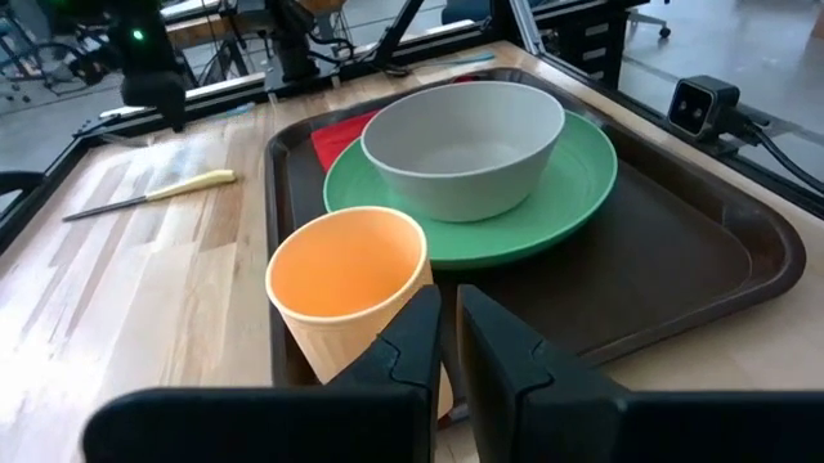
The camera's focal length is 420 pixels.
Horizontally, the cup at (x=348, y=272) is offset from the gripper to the left.
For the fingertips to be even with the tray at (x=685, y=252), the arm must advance 0.182 meters.
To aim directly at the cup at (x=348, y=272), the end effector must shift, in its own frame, down.
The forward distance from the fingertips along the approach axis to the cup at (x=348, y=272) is 0.145 meters.
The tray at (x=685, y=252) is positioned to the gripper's right.
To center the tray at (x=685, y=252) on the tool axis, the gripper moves 0.186 meters to the right and 0.059 meters down.
